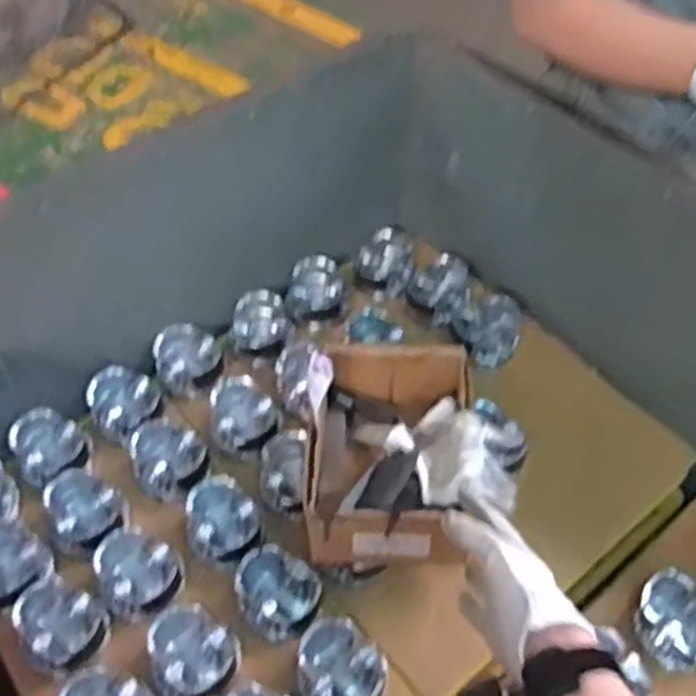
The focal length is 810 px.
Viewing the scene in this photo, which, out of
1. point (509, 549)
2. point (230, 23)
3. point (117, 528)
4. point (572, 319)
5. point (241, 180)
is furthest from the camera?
point (230, 23)

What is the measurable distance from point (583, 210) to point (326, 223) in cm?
32.9

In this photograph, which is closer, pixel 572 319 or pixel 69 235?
pixel 69 235

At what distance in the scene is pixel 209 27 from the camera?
2109 mm

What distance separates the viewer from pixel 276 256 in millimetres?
1016

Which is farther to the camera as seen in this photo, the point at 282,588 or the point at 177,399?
the point at 177,399

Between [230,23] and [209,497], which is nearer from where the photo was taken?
[209,497]

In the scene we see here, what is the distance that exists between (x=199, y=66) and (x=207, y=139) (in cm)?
126.1

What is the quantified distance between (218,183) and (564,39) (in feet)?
1.225

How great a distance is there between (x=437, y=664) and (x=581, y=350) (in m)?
0.431

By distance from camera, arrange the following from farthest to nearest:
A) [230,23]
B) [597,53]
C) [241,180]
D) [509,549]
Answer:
[230,23] → [241,180] → [597,53] → [509,549]

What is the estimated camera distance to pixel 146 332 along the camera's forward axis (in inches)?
36.81

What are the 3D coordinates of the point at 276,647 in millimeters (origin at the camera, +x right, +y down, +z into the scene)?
(-69, 287, 780)

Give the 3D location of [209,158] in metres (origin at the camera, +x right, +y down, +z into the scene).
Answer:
(-0.142, -0.195, 0.839)

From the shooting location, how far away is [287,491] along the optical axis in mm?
836

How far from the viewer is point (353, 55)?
0.882 meters

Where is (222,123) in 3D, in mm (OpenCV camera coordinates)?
(-127, -227, 826)

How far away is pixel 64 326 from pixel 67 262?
0.077 metres

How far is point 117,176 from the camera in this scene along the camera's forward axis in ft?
2.572

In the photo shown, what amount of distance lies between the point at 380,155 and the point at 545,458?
445mm

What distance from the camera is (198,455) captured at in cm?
86.7

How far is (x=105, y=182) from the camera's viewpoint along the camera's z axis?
78.1 cm

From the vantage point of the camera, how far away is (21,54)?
2.110 metres
